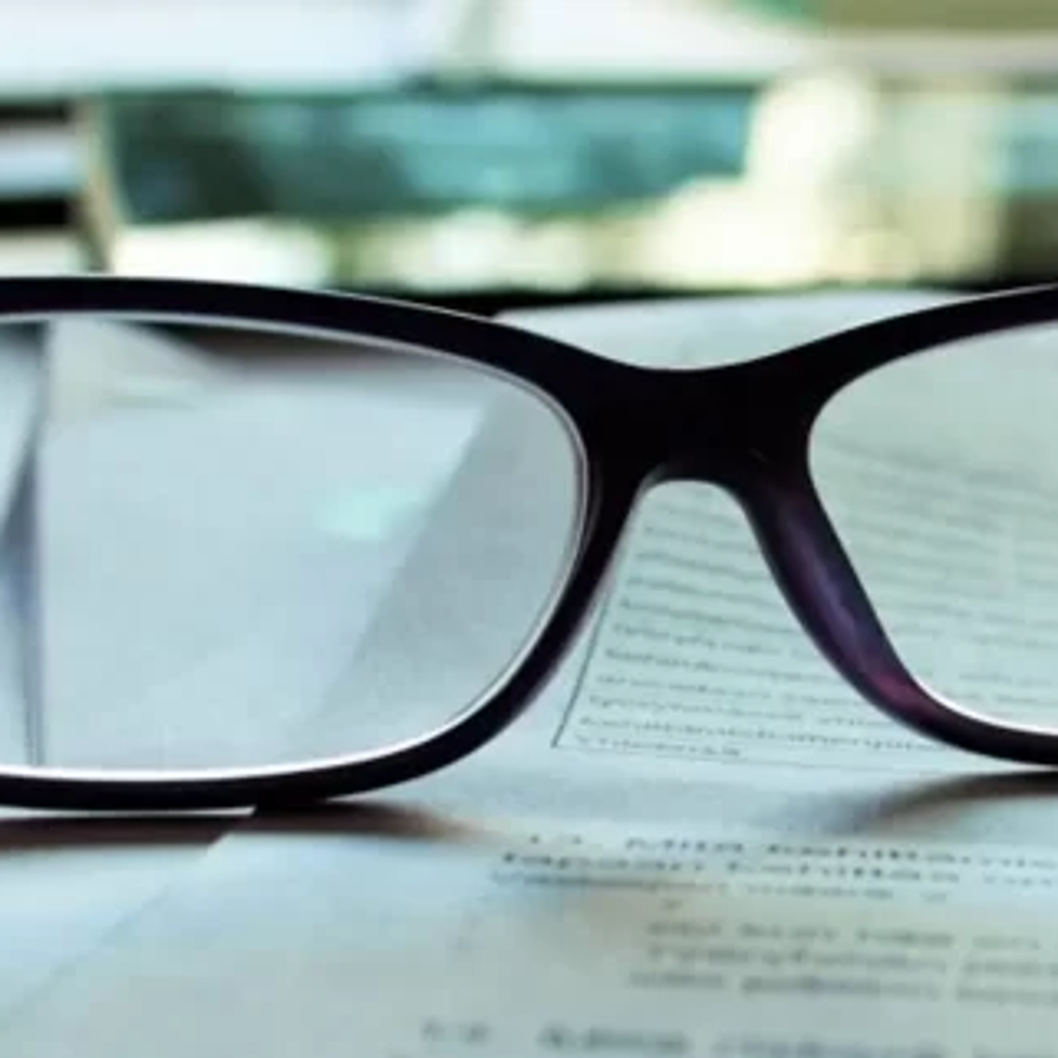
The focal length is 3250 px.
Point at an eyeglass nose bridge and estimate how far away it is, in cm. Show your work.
Position in the image: (700, 426)
Endpoints: (601, 426), (802, 426)
Size in the image = 802 − 601 = 201 px
True size ≈ 1.6 cm
Depth = focal length × true size ÷ size in the image = 3250 × 1.6 ÷ 201 = 25.9 cm
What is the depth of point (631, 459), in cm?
25.8
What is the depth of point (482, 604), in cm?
27.2
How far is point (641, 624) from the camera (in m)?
0.270
